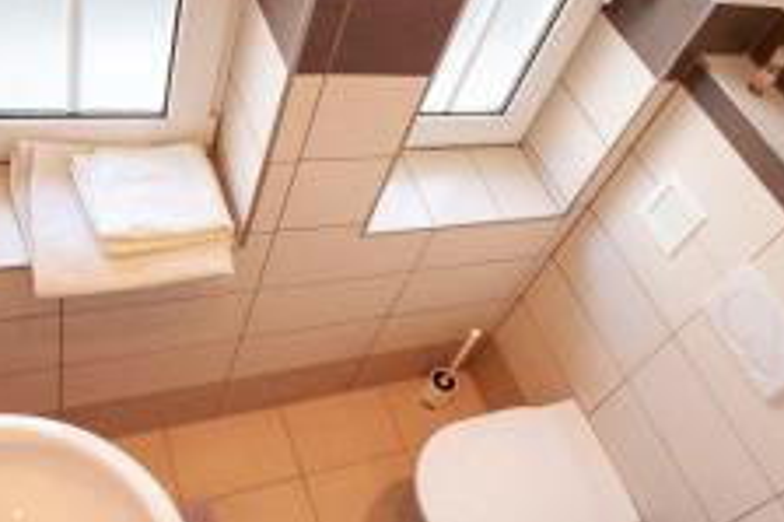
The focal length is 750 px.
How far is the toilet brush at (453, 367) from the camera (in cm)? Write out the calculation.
Edges: (484, 333), (424, 403)
Physical span parallel to the image plane ≈ 28.8 cm
Span in the image = √((484 - 424)² + (403 - 333)²) = 92 px
Distance = focal length · physical span / span in the image = 750 · 28.8 / 92 = 234.8 cm
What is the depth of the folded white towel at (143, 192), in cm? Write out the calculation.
Edges: (78, 196), (225, 197)
Physical span parallel to the image plane ≈ 28.4 cm
Span in the image = √((225 - 78)² + (197 - 196)²) = 147 px
Distance = focal length · physical span / span in the image = 750 · 28.4 / 147 = 144.9 cm
